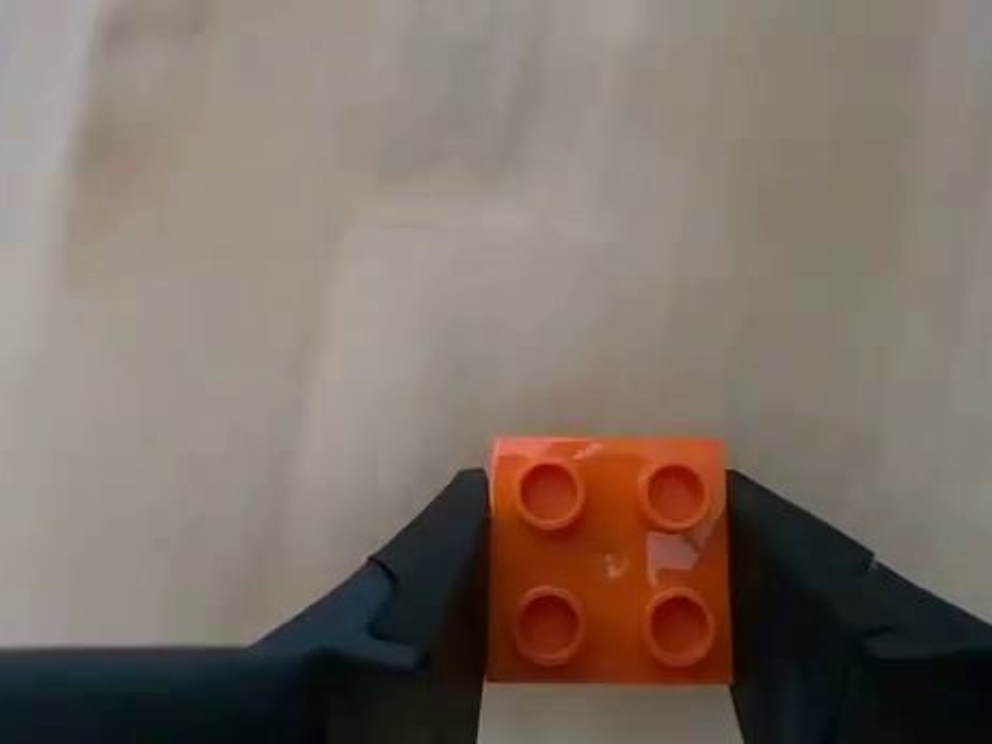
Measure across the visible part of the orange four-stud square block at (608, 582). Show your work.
Real size ≈ 2.9 cm
Edges: (608, 437), (608, 682)
Size in the image = 682 − 437 = 245 px
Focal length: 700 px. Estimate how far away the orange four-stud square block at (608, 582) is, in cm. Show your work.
Depth = focal length × real size ÷ size in the image = 700 × 2.9 ÷ 245 = 8.3 cm
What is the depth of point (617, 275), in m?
0.114
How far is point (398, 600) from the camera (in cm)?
6.7
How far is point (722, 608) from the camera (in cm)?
8.6
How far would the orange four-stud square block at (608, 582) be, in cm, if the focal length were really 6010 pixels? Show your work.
Depth = focal length × real size ÷ size in the image = 6010 × 2.9 ÷ 245 = 71.1 cm
